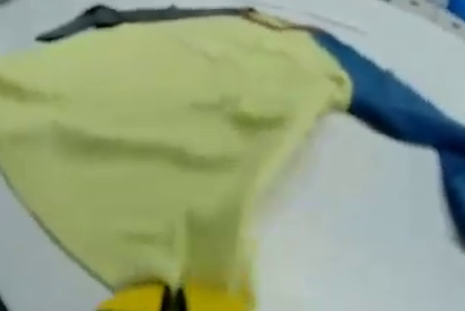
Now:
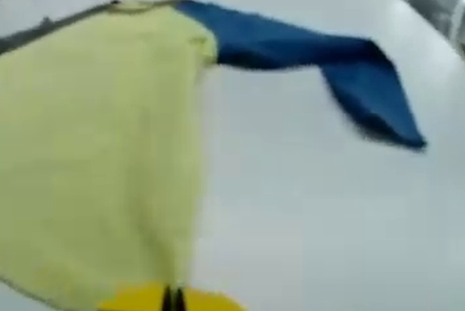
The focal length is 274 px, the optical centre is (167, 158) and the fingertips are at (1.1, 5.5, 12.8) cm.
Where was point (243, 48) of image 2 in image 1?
[374, 105]
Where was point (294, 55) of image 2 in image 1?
[418, 130]
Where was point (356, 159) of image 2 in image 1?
[436, 257]
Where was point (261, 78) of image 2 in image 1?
[379, 141]
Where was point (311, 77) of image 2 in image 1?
[426, 158]
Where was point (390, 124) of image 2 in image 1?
out of view
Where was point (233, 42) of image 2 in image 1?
[366, 94]
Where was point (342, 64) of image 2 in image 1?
[457, 155]
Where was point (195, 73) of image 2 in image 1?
[319, 110]
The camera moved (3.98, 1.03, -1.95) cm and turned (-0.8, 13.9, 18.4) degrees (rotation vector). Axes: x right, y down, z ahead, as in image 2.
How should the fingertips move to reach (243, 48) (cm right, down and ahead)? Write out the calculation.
In image 1: (374, 105)
Lens distortion: too large to triangulate
Depth by eye ≈ 23.8 cm
Right of the camera ≈ 7.2 cm
Down from the camera ≈ -10.5 cm
From the fingertips = (right, down, depth) − fingertips = (7.2, -10.5, 23.8) − (1.1, 5.5, 12.8) = (6.1, -16.0, 11.0) cm
Between the fingers? no
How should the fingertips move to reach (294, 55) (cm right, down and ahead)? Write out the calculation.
In image 1: (418, 130)
Lens distortion: too large to triangulate
Depth by eye ≈ 23.3 cm
Right of the camera ≈ 12.3 cm
Down from the camera ≈ -10.1 cm
From the fingertips = (right, down, depth) − fingertips = (12.3, -10.1, 23.3) − (1.1, 5.5, 12.8) = (11.2, -15.6, 10.5) cm
Between the fingers? no
